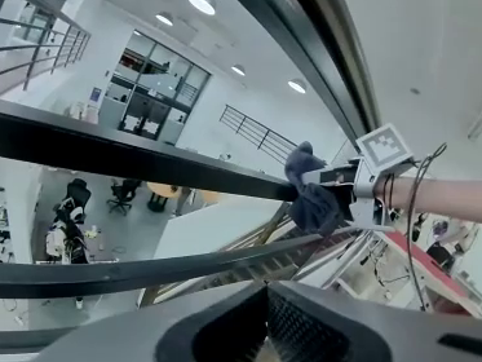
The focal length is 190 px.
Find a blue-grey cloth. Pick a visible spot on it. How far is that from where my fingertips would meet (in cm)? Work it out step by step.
Where the fingertips would meet: pixel (277, 272), depth ≈ 11.0 cm
Blue-grey cloth: pixel (317, 213), depth ≈ 35.9 cm
Ahead = object depth − fingertip depth = 35.9 − 11.0 = 24.9 cm
Right of the fingertips ≈ 9.2 cm
Down from the fingertips ≈ 0.6 cm
Straight-line distance = √(ahead² + right² + down²) = √(24.9² + 9.2² + 0.6²) = 26.6 cm
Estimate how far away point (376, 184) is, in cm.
27.5
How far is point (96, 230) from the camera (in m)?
2.829
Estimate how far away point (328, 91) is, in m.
0.266
